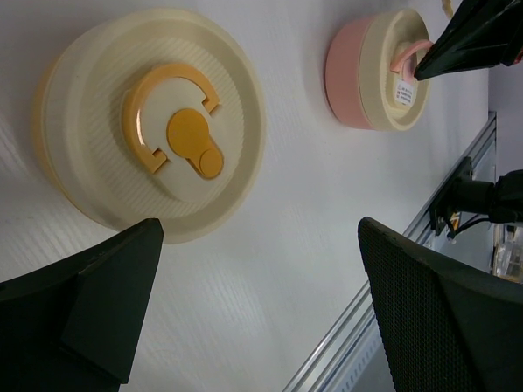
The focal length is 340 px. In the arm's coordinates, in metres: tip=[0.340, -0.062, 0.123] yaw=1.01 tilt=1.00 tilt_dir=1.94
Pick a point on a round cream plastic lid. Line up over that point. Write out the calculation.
Round cream plastic lid: pixel (154, 116)
Where the gripper would land: (195, 209)
Error right in the picture ≈ -0.026 m
Error up in the picture ≈ 0.050 m
Picture right, in the arm's axes = (cos(yaw), sin(yaw)) = (cos(1.01), sin(1.01)) = (0.532, 0.847)
Picture up, in the arm's axes = (-sin(yaw), cos(yaw)) = (-0.847, 0.532)
Move = error right * picture right + error up * picture up = -0.026 * (0.532, 0.847) + 0.050 * (-0.847, 0.532) = (-0.056, 0.005) m
Goal = tip + move = (0.340, -0.062) + (-0.056, 0.005) = (0.284, -0.057) m
Length of the move = sqrt((-0.056)^2 + 0.005^2) = 0.056 m
Lined up to begin with (within 0.02 m)? 0.056 >= 0.02, so no
